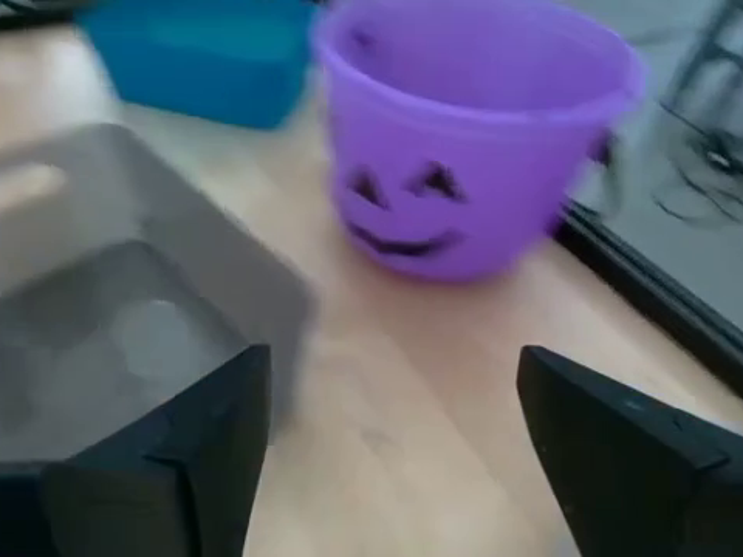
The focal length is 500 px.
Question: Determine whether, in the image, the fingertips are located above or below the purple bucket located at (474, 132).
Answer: below

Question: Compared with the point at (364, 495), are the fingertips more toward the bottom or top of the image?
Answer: top

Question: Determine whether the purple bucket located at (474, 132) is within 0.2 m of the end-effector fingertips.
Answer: yes

